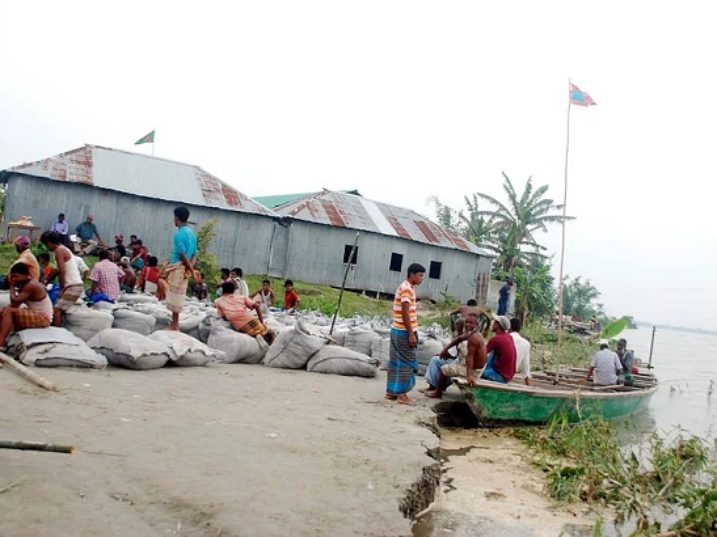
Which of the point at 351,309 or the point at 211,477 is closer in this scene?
the point at 211,477

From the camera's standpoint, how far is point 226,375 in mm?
6276

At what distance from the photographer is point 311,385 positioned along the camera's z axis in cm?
618

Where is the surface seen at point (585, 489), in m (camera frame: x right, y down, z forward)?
(1.86, 1.81, 4.67)

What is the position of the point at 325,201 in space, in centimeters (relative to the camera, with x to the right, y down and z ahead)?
(-120, -250, 2164)

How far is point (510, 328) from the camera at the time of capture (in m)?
7.40

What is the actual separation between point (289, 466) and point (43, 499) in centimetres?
125

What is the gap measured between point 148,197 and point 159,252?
1639mm

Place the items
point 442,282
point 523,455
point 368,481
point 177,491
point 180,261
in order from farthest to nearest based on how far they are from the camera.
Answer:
point 442,282, point 180,261, point 523,455, point 368,481, point 177,491

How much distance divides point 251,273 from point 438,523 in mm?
15945

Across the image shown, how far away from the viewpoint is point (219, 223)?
1828 centimetres

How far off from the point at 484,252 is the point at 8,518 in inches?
881

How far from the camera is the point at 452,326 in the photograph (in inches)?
416

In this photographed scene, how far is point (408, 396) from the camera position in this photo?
6.41 meters

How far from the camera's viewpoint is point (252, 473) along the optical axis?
3.06 metres

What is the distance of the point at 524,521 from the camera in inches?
155

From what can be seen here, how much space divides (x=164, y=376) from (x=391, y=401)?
2.24 meters

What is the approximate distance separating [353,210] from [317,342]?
14.8 metres

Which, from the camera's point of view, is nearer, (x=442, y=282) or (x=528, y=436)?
(x=528, y=436)

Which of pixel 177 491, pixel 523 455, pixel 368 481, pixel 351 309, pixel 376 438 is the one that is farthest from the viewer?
pixel 351 309

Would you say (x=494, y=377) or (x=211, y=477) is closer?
(x=211, y=477)

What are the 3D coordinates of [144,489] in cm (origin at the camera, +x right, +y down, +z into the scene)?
(-96, 99, 267)

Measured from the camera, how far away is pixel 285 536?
2385 mm
